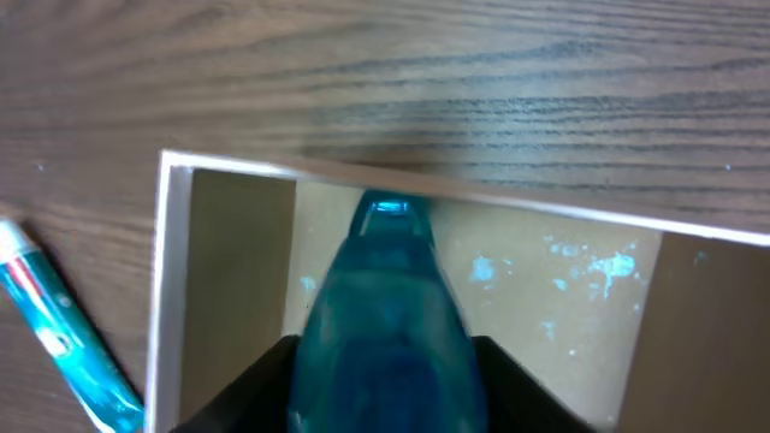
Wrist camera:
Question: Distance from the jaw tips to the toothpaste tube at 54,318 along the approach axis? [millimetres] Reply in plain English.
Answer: The remaining forward travel before the fingers are even with the toothpaste tube at 54,318 is 101 mm.

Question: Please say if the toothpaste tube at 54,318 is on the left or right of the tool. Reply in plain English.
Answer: Relative to the gripper, the toothpaste tube at 54,318 is on the left.

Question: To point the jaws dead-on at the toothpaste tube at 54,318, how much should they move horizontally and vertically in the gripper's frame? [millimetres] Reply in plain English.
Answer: Aligning the claw with the toothpaste tube at 54,318 in the end effector's frame takes 185 mm left and 73 mm down.

